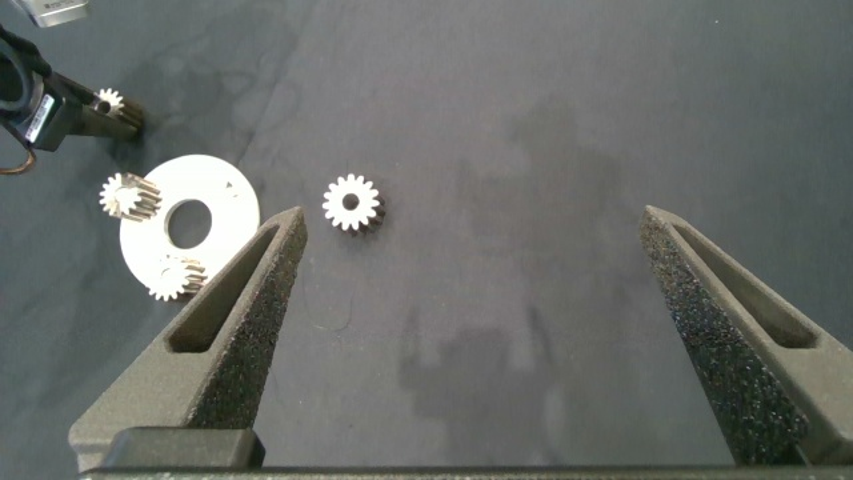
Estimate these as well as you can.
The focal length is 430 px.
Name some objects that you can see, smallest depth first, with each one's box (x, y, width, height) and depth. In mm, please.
- white gear: [147, 256, 60, 45]; 379 mm
- white gear: [100, 173, 61, 48]; 391 mm
- white gear: [323, 173, 62, 62]; 395 mm
- white gear: [97, 88, 27, 29]; 411 mm

